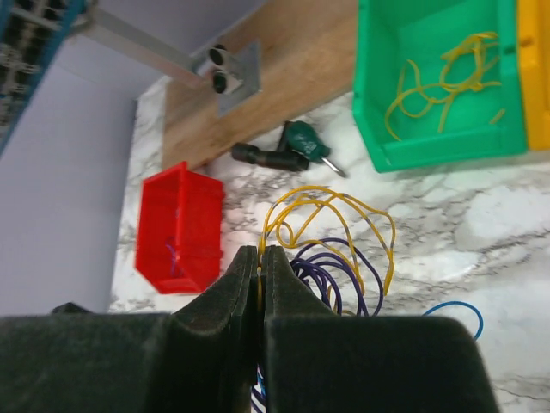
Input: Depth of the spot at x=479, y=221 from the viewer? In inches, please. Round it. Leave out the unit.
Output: 11
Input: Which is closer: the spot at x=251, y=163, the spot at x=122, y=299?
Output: spot at x=251, y=163
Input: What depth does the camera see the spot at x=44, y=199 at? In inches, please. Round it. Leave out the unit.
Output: 27
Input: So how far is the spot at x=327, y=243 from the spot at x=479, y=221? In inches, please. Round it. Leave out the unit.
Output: 6
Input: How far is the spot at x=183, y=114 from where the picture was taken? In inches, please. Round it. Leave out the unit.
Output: 25
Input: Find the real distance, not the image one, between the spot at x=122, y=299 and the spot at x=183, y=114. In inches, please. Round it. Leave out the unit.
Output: 15
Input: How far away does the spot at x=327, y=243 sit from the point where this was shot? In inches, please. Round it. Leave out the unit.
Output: 15
